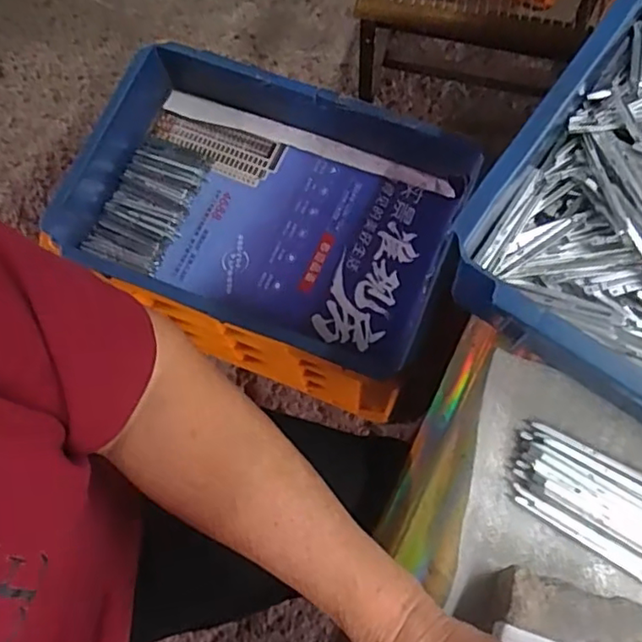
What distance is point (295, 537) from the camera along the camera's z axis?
305 millimetres

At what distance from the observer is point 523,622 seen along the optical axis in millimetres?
321

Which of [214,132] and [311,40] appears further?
[311,40]

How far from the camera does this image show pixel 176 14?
106.8 centimetres

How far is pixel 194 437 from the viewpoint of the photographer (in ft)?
1.000

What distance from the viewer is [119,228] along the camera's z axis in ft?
2.323

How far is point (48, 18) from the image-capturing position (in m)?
1.082

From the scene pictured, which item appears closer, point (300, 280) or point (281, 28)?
point (300, 280)

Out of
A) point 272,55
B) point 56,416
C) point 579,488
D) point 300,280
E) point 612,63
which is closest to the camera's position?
point 56,416

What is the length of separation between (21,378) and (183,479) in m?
0.101

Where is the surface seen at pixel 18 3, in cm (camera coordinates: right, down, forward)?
(-52.8, -55.3, 107.3)

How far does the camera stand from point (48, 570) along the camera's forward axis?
26.5 centimetres

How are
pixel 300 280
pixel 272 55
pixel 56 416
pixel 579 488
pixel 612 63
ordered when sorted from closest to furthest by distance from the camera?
pixel 56 416 < pixel 579 488 < pixel 612 63 < pixel 300 280 < pixel 272 55

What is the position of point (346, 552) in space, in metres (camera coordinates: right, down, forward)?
(0.013, 0.115, 0.305)

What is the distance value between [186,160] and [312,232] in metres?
0.177

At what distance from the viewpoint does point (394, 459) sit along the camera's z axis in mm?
490

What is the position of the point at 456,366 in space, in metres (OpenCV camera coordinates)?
(0.098, 0.033, 0.447)

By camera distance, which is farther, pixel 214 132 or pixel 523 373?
pixel 214 132

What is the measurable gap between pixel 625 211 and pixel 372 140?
0.378 m

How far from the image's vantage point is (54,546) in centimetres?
27.0

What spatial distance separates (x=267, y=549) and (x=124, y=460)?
0.086 metres

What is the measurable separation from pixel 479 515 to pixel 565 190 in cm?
21.6

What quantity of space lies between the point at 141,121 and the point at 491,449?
1.879ft
